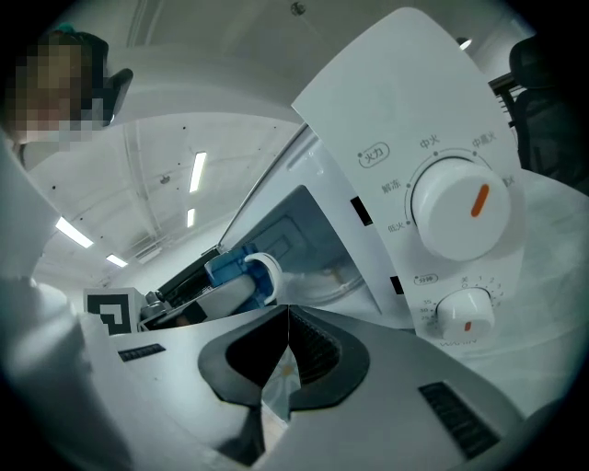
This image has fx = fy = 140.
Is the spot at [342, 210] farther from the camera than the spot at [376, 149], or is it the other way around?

The spot at [342, 210].

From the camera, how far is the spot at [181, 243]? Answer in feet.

Approx. 14.6 ft.

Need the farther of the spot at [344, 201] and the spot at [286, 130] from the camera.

The spot at [286, 130].

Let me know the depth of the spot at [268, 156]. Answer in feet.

Approx. 14.5 ft.

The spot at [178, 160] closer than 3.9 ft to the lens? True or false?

False.

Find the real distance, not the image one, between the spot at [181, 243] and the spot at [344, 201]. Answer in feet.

Approx. 19.8 ft.

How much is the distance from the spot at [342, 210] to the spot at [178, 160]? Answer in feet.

Approx. 13.0 ft.

